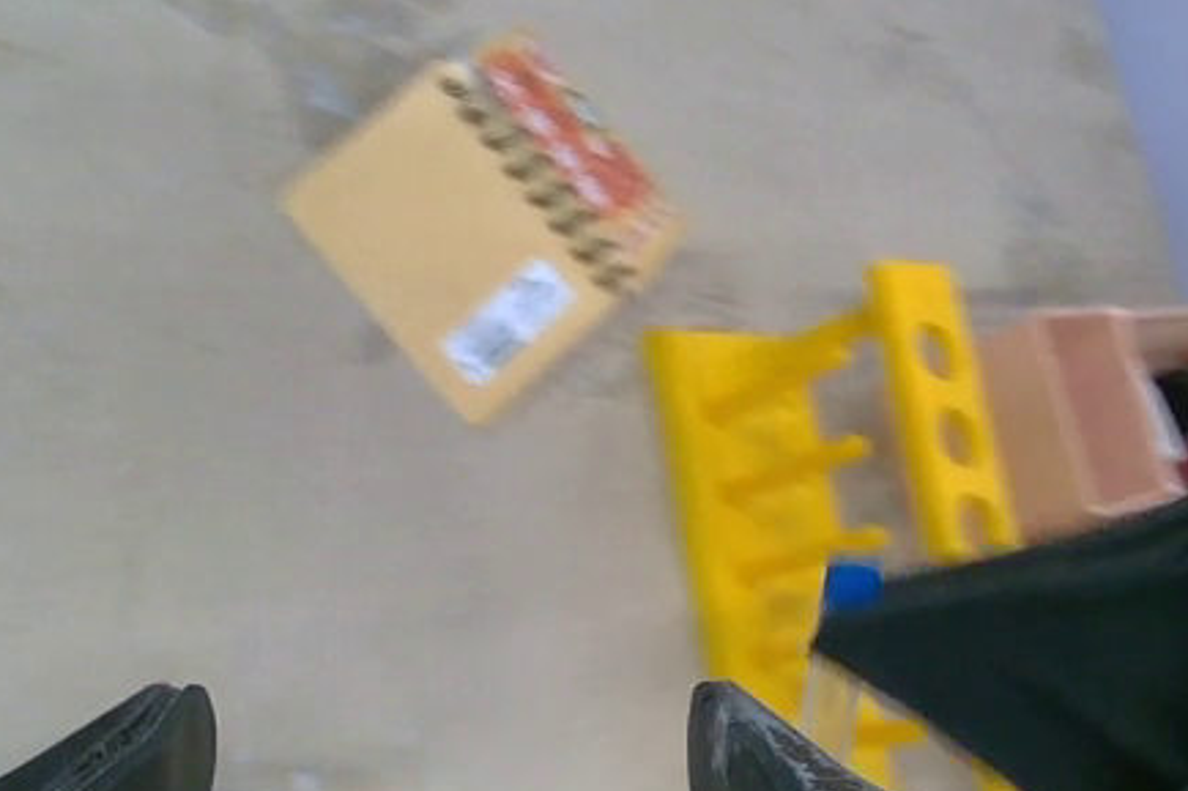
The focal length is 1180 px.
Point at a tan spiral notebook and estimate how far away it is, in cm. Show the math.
Location: (485, 214)
Edges: (390, 102), (584, 331)
Size in the image = sqrt((584 - 390)^2 + (331 - 102)^2) = 300 px
Real size: about 10.4 cm
Depth = focal length * real size / size in the image = 1180 * 10.4 / 300 = 40.9 cm
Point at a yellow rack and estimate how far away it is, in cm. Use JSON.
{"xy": [751, 452], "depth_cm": 46.5}
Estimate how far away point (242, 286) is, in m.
0.38
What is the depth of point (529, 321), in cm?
42.0
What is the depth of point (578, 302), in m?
0.42
